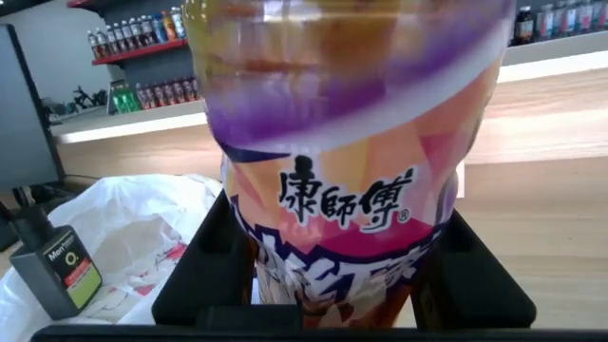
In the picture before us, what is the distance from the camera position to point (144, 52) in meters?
1.888

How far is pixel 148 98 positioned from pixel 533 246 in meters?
2.175

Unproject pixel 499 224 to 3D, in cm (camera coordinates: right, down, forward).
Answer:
(22.3, 6.1, 35.4)

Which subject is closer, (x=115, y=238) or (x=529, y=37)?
(x=115, y=238)

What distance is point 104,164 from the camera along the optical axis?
0.731 m

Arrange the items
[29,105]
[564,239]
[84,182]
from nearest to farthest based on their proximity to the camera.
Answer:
[564,239]
[29,105]
[84,182]

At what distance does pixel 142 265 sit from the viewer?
1.395ft

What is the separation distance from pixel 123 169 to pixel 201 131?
258mm

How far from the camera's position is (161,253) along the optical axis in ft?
1.437

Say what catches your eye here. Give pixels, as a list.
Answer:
- bottle [351,162]

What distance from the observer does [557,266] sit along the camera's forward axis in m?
0.288

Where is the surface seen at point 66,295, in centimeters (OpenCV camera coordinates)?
(-27.9, 14.6, 36.2)

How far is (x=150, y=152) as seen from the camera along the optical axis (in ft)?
2.205

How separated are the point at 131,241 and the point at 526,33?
1.868 meters

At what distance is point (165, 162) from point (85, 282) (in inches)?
12.68

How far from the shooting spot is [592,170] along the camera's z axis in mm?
405

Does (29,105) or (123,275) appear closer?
(123,275)

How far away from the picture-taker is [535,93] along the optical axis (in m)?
0.412
